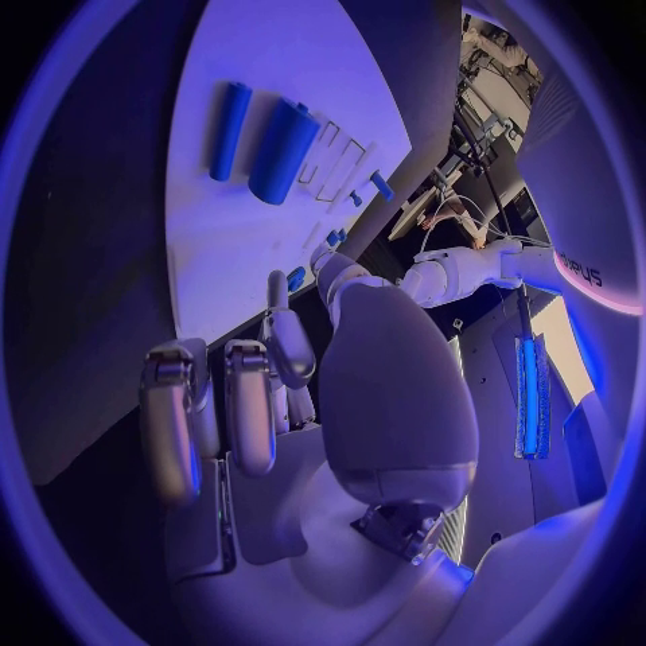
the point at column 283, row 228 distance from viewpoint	22 cm
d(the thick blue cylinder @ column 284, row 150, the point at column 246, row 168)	4 cm
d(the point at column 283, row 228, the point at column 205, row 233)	11 cm
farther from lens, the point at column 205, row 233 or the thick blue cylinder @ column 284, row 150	The point at column 205, row 233
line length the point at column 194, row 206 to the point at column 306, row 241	20 cm
